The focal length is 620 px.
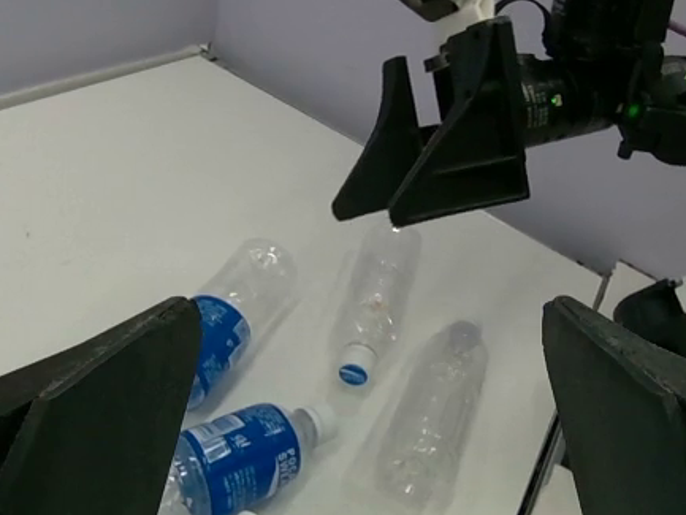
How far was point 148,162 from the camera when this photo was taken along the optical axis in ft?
2.404

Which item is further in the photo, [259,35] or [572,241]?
[259,35]

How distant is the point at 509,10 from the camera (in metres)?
0.764

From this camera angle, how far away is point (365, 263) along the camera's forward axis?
0.688 m

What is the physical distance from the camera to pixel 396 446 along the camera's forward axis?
52.5cm

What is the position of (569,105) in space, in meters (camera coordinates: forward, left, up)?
(0.383, -0.145, 0.097)

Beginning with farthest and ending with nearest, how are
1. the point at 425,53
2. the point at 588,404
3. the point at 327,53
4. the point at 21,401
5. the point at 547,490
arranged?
the point at 327,53 > the point at 425,53 > the point at 547,490 > the point at 588,404 > the point at 21,401

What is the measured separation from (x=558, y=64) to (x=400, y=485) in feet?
1.117

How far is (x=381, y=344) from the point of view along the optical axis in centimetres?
59.0

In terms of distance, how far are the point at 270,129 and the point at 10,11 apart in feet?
1.078

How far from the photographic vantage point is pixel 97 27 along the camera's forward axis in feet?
2.732

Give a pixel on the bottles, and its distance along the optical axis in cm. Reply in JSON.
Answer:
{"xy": [244, 460], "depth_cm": 41.6}

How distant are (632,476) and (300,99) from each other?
3.143ft

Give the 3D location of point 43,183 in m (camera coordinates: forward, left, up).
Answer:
(0.658, 0.306, 0.077)

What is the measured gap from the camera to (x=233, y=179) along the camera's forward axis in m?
0.752

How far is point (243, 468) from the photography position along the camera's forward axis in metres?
0.414

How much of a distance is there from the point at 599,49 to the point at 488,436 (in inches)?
13.79

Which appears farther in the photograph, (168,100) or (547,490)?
(168,100)
